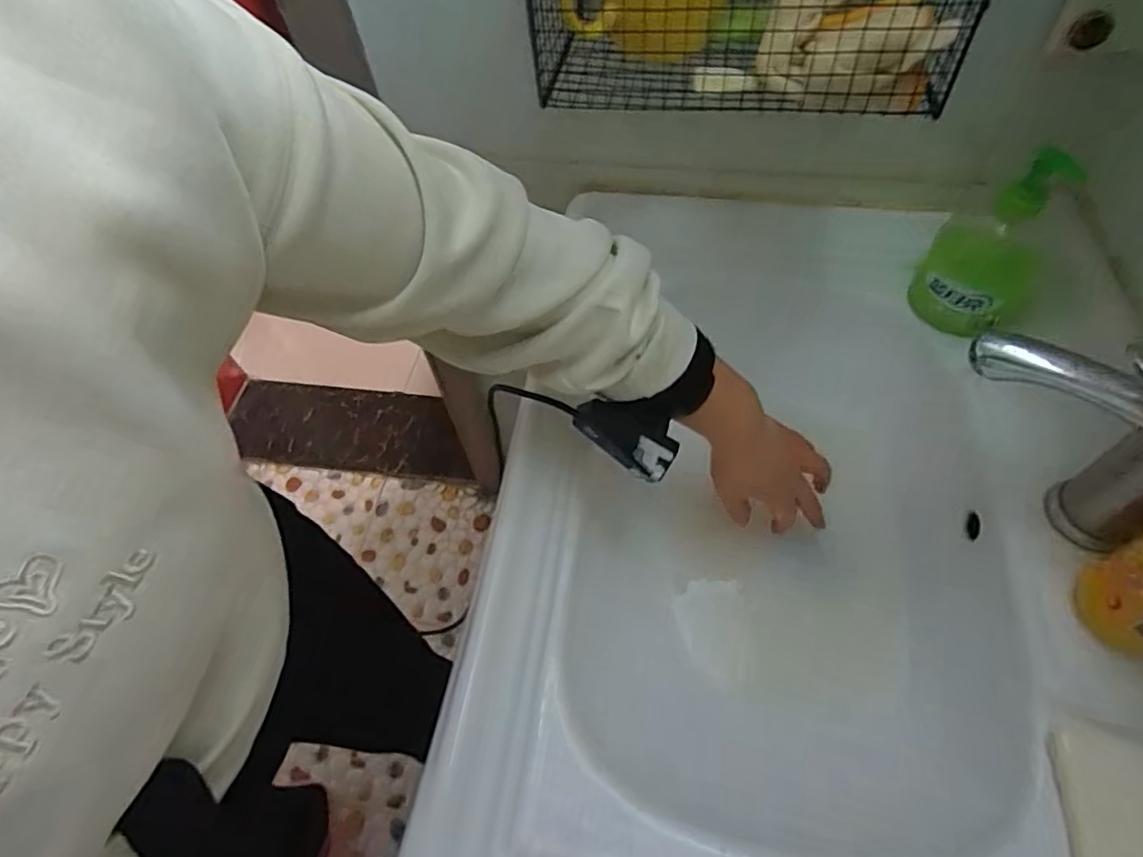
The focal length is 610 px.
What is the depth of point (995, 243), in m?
0.481
